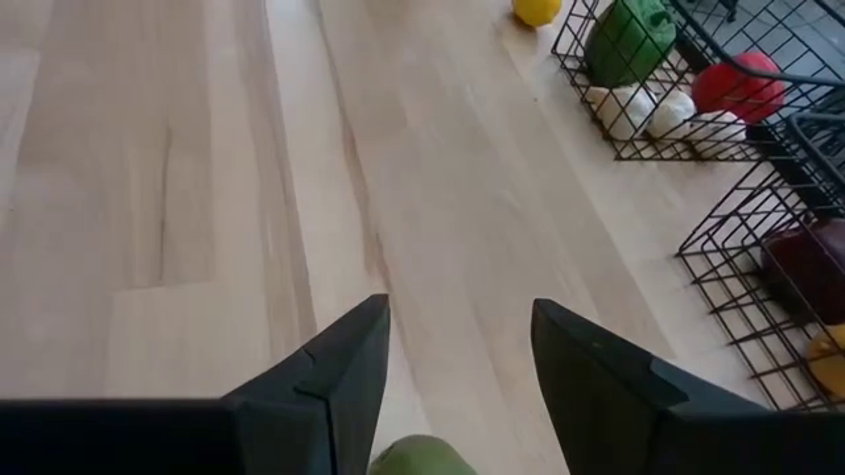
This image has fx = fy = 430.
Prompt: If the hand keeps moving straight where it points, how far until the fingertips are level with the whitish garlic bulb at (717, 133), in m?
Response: 0.335m

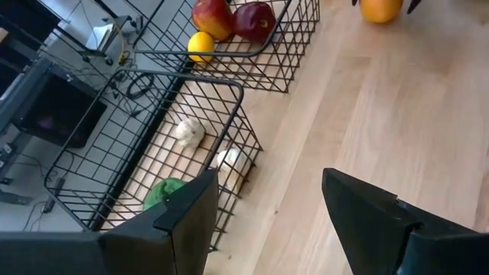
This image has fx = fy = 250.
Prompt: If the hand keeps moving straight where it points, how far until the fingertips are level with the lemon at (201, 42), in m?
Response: 0.422m

